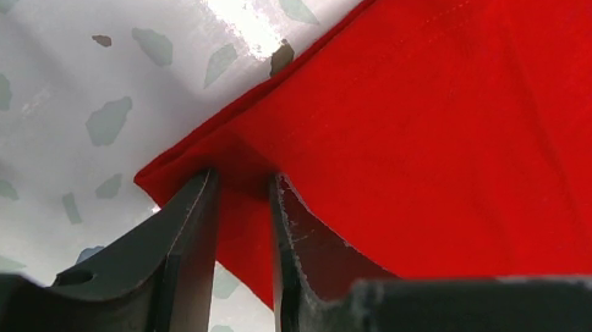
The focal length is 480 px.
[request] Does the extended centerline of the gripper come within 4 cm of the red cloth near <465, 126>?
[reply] no
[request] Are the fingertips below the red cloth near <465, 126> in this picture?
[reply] yes
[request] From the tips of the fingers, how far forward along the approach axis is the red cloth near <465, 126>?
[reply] 0.027 m
